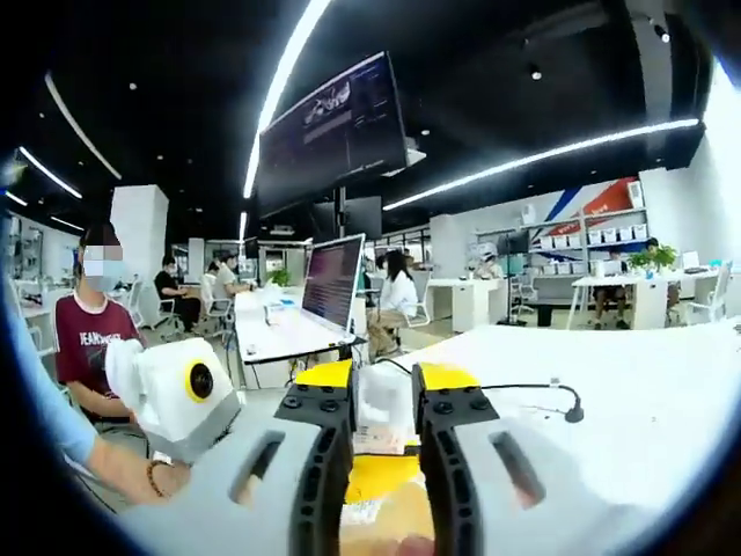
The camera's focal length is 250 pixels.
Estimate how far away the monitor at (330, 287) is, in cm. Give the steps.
Actual size ≈ 22.4 cm
Edges: (325, 319), (338, 240)
Apparent size = sqrt((338 - 325)^2 + (319 - 240)^2) = 80 px
Distance = focal length * actual size / apparent size = 250 * 22.4 / 80 = 70.0 cm
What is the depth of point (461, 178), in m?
4.05
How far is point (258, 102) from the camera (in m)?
2.13
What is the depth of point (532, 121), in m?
2.44
